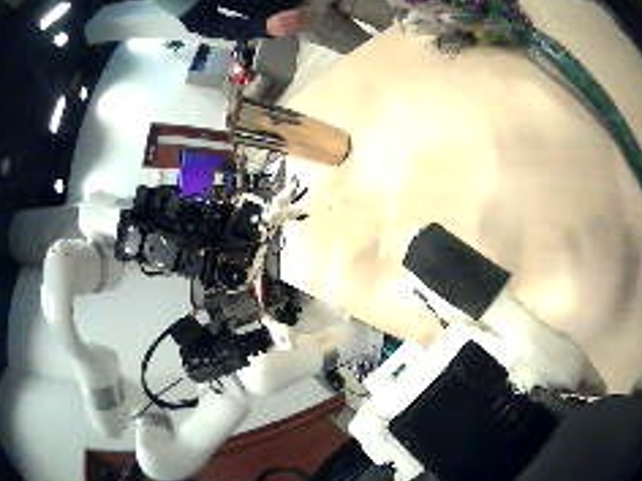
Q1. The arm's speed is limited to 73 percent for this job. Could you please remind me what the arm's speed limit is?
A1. 73 percent.

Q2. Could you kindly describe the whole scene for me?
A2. White robotic arm segments and a tangle of black equipment and wiring fill the left and middle of the view, with a bright purple patch among them. A pale tan surface takes up much of the right side, with dark flat-faced parts on white mounts in front of it and some greenery near the top. The far left is dark with a few bright lights.

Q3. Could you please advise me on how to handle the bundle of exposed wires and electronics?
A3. Avoid pulling on or snagging the loose wires, and move around them slowly and gently.

Q4. How far is pixel <395, 104> to the point at <306, 129> (m)? Answer in JSON.
A4. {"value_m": 0.20}

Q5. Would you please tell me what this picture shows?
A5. It is a wide-angle view of white robotic arms and a cluster of dark electronics with wires beside a pale tan surface.

